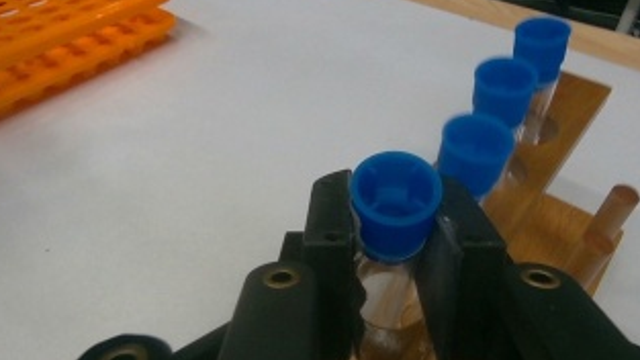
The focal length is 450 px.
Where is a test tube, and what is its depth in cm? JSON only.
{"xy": [540, 31], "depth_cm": 13.7}
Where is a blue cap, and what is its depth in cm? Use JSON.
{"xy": [397, 191], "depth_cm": 8.6}
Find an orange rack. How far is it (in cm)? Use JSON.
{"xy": [9, 41], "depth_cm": 31.4}
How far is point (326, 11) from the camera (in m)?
0.433
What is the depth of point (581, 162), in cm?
27.4
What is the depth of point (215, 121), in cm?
31.4
